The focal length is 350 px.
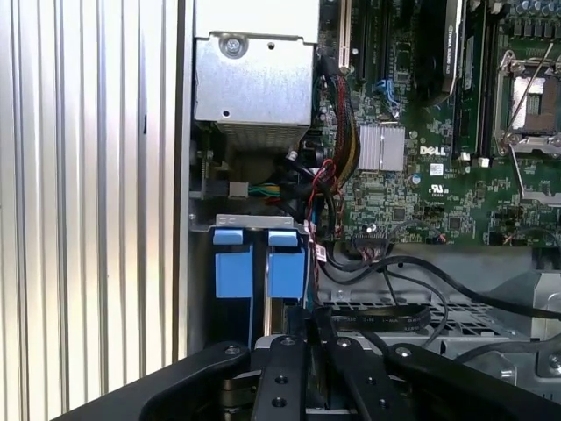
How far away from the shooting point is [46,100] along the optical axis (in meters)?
0.335

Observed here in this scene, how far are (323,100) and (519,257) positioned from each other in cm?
26.6

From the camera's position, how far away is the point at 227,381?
9.6 cm

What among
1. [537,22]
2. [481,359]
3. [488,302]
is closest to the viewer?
[481,359]

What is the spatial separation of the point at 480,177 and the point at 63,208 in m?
0.419

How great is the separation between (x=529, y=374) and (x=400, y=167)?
201 millimetres

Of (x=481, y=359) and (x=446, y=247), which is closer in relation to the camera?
(x=481, y=359)

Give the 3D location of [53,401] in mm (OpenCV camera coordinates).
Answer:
(-231, 189, 349)

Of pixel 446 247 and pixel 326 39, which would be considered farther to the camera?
pixel 446 247

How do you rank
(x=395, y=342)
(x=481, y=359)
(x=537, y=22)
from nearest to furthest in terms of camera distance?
(x=481, y=359) → (x=395, y=342) → (x=537, y=22)

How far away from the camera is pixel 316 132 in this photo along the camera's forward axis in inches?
12.87

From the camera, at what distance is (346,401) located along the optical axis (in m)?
0.084

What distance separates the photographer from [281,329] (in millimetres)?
209

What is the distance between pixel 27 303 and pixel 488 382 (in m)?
0.403

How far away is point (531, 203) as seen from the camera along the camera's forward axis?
35.2 centimetres

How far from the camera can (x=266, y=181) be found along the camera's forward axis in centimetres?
32.8

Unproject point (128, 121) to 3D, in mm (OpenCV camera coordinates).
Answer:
(-151, -93, 344)

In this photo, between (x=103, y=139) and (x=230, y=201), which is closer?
(x=230, y=201)

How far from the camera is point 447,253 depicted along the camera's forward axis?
362mm

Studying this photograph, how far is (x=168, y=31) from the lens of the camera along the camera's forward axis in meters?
0.343

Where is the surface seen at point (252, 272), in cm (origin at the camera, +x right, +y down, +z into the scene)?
(-1.6, 3.3, 20.4)

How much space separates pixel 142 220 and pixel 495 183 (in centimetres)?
36.0

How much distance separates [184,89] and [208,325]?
176 mm
